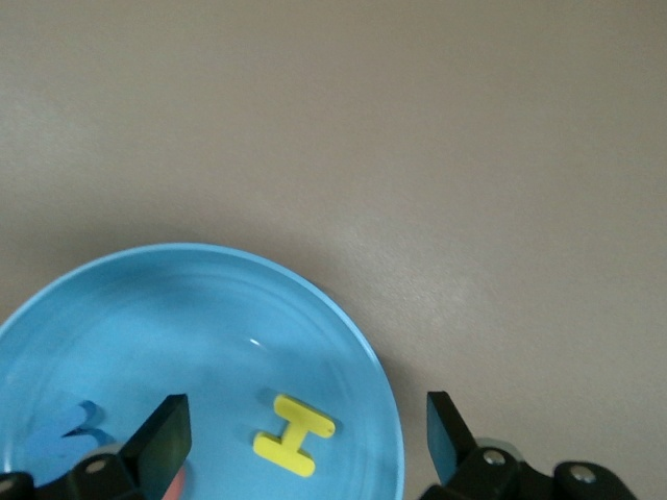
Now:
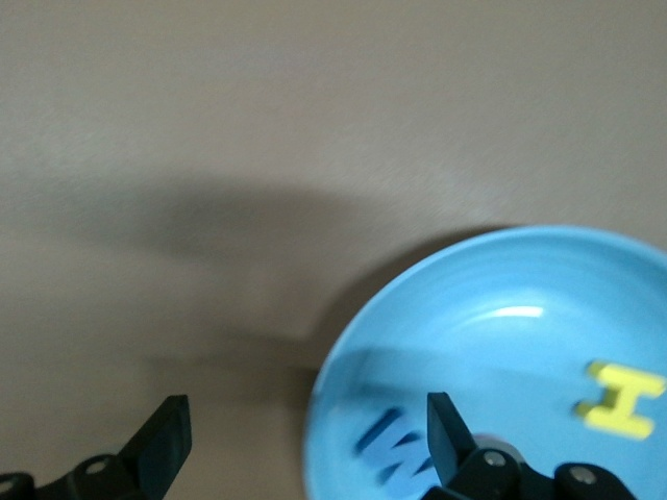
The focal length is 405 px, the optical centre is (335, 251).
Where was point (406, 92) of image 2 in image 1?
[175, 115]
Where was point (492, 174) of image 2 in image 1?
[230, 202]
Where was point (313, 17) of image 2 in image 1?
[112, 35]
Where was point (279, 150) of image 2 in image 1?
[48, 134]
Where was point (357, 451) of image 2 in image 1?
[25, 434]
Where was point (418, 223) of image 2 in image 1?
[154, 228]
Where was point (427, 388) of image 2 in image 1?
[119, 384]
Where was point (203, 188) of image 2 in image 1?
out of view
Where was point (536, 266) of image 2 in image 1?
[242, 290]
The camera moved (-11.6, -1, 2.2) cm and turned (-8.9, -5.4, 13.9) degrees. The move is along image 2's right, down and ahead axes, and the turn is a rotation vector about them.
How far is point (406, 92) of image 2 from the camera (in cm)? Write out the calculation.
Same point in image 1: (175, 115)
Lens distortion: small
Without the rotation = (175, 115) rotated by (8.9, 5.4, -13.9) degrees = (174, 88)
Disparity in x = 174 - 406 = -232 px
Pixels from centre = 174 - 335 = -161 px
Depth = (focal length * move right - pixels from centre * move ahead) / disparity = (405 * (-11.6) - (-161) * 2.2) / (-232) = (-4698 - (-354.2)) / (-232) = -4343.8 / (-232) = 18.7 cm
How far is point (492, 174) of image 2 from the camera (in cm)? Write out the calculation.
Same point in image 1: (230, 202)
Lens distortion: small
Without the rotation = (230, 202) rotated by (8.9, 5.4, -13.9) degrees = (251, 161)
Disparity in x = 251 - 492 = -241 px
Pixels from centre = 251 - 335 = -84 px
Depth = (focal length * move right - pixels from centre * move ahead) / disparity = (405 * (-11.6) - (-84) * 2.2) / (-241) = (-4698 - (-184.8)) / (-241) = -4513.2 / (-241) = 18.7 cm
